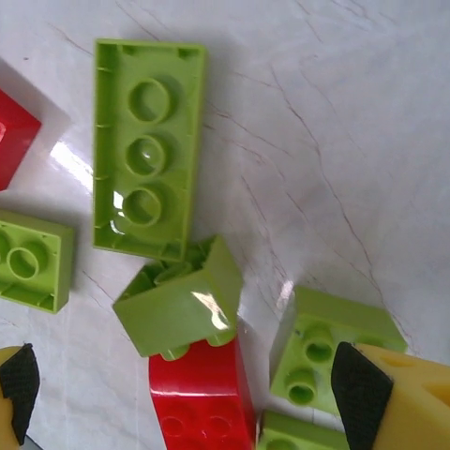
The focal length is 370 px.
**Which way should a virtual pan shift the view, left or right, so that the lime green lego at (x=2, y=253) drifts toward the edge?**
right

**After the wrist spins the camera half a turn around its viewing axis, where would the small lime green brick at (x=175, y=305) be relative to the lime green lego at (x=2, y=253): left or right?**
left

